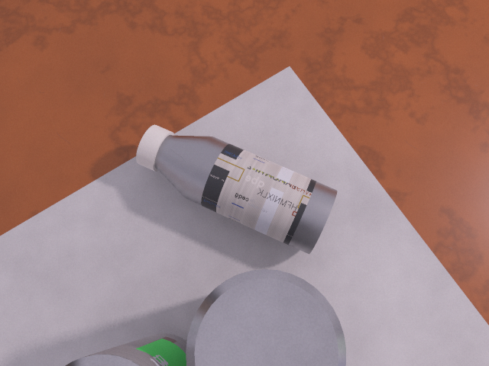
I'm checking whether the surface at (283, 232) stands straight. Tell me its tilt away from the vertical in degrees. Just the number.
32
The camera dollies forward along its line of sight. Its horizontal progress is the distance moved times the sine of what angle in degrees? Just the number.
16
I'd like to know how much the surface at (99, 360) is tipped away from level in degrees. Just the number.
45
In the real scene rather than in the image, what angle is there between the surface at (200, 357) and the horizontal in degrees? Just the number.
0
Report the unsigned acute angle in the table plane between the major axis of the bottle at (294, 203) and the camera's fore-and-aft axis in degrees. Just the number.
64
